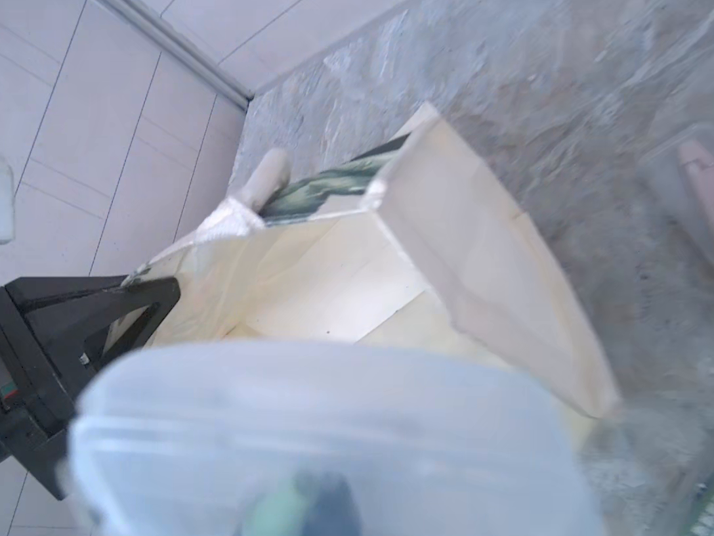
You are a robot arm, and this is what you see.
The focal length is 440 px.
What is the Euclidean distance between the surface at <153, 326> and the surface at <562, 80>?
A. 74.5 centimeters B. 136.9 centimeters C. 40.6 centimeters
Answer: C.
Where along the depth axis is the surface at <108, 161>, counting from the camera?
A. 47.1 centimeters B. 70.8 centimeters
Answer: B.
closer one? the surface at <699, 173> / the surface at <136, 290>
A. the surface at <136, 290> B. the surface at <699, 173>
Answer: A.
Give me the range from the camera to the surface at <141, 2>.
A. 31.4 centimeters B. 145.0 centimeters C. 67.5 centimeters
Answer: C.
What's the spatial distance between the surface at <577, 68> and the surface at <699, 173>?
A. 9.0 centimeters B. 14.0 centimeters C. 5.8 centimeters
Answer: B.
